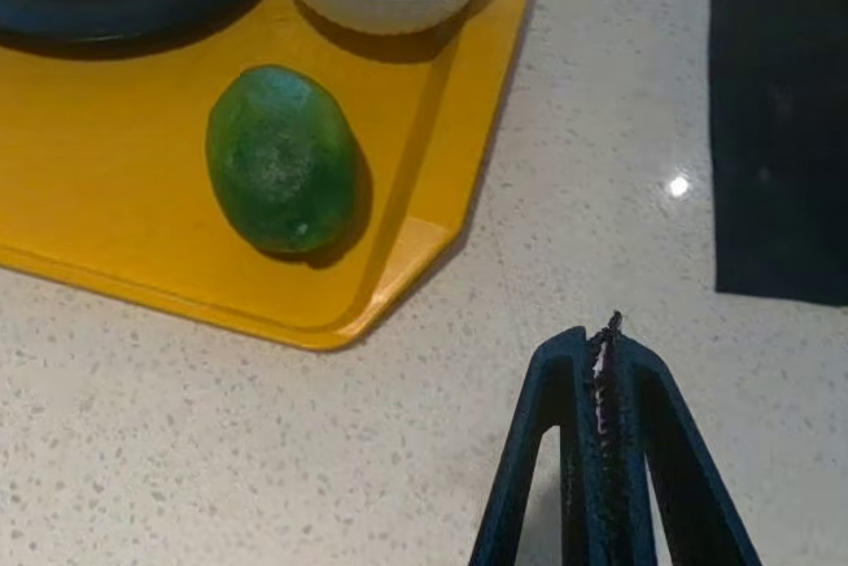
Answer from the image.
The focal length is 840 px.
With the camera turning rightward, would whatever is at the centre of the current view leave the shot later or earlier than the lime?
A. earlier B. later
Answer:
B
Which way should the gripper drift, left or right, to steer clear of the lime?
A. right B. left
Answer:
A
